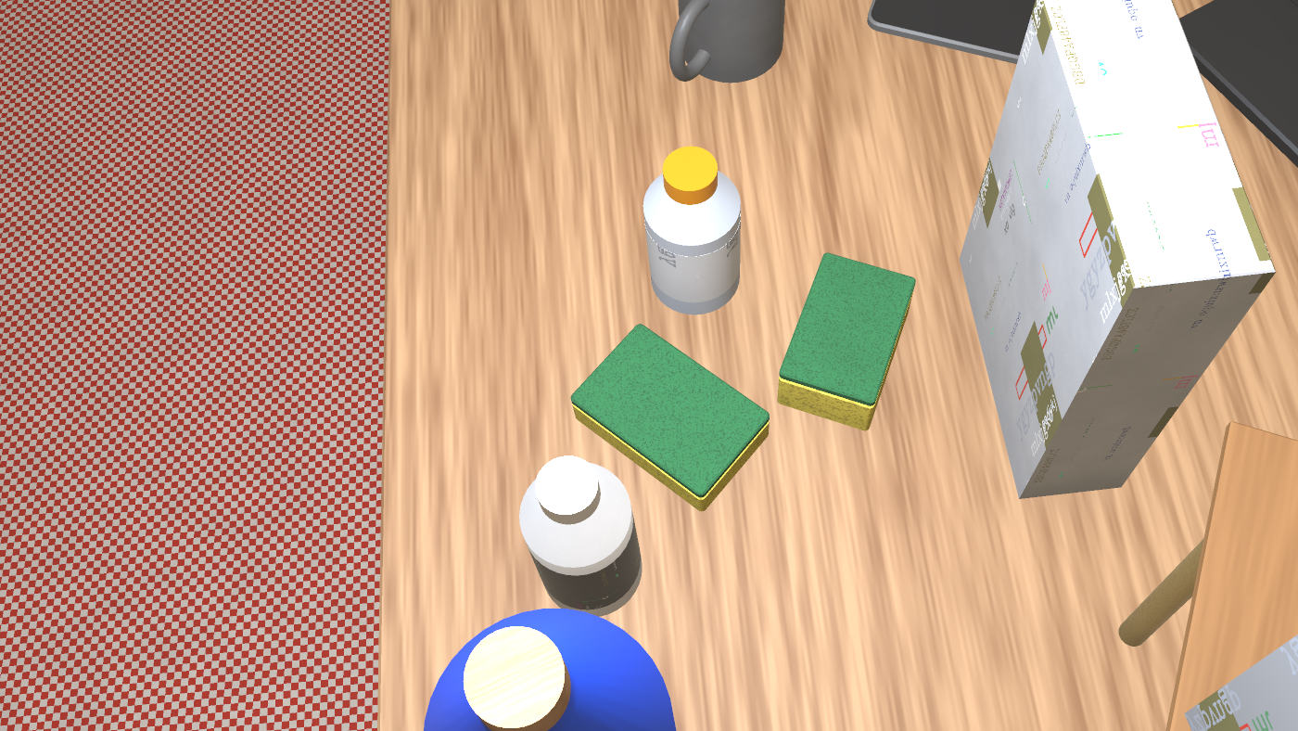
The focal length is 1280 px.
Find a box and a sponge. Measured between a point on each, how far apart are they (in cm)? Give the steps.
Box: at (1104, 243), depth ≈ 54.0 cm
Sponge: at (845, 340), depth ≈ 72.6 cm
Offset in the image plane ≈ 8.9 cm
Depth offset = 72.6 - 54.0 = 18.6 cm
Total distance = sqrt(offset in the image plane^2 + depth offset^2) = sqrt(8.9^2 + 18.6^2) = 20.6 cm
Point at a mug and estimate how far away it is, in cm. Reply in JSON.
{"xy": [727, 39], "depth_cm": 82.9}
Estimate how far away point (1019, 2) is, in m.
0.87
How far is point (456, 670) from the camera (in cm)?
44.0
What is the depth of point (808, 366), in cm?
72.0
